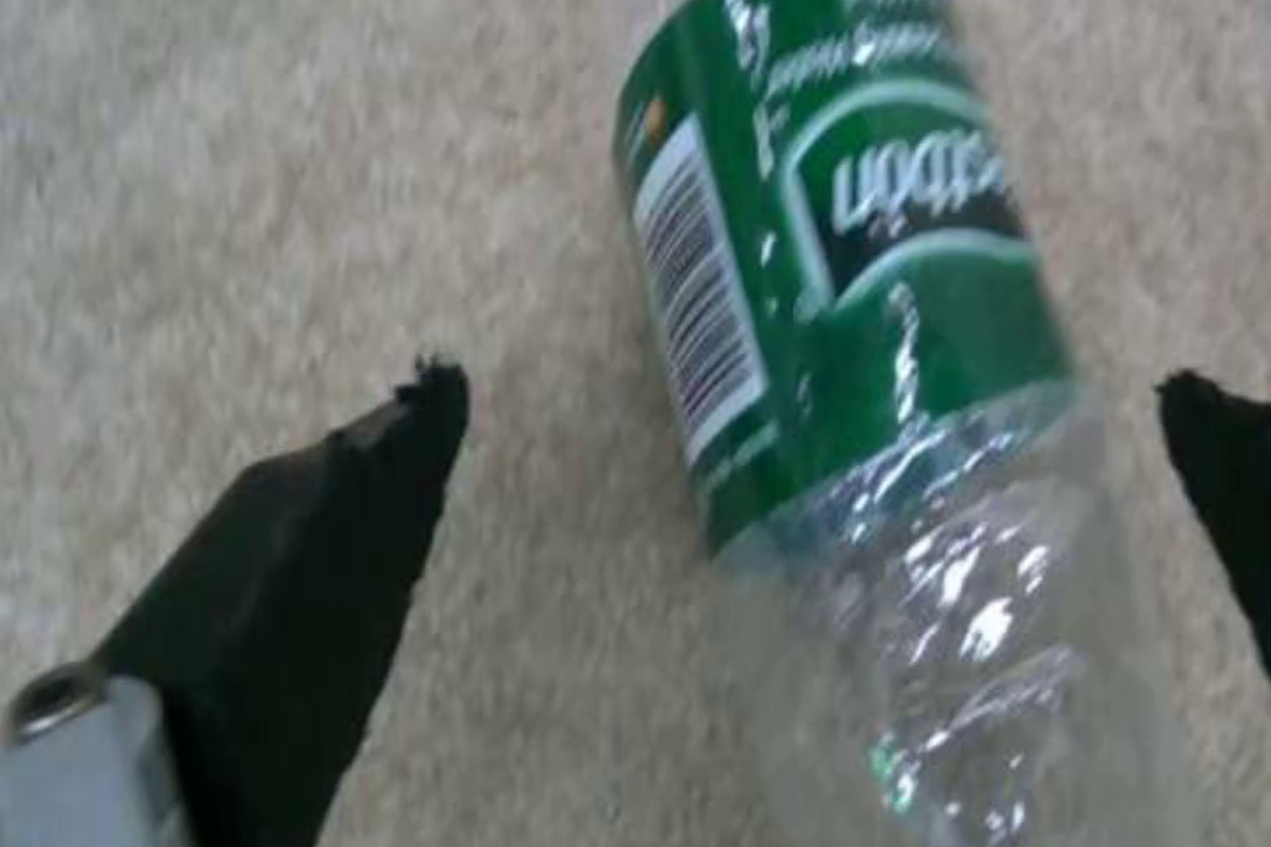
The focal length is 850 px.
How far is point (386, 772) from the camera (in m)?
0.134
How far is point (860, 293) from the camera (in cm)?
10.4
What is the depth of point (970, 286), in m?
0.105
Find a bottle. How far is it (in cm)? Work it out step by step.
Location: (940, 660)
Edge pixels: (677, 417), (1054, 321)
Size in pixels = sqrt((1054 - 677)^2 + (417 - 321)^2) = 389 px
Actual size ≈ 5.1 cm
Depth = focal length * actual size / size in pixels = 850 * 5.1 / 389 = 11.1 cm
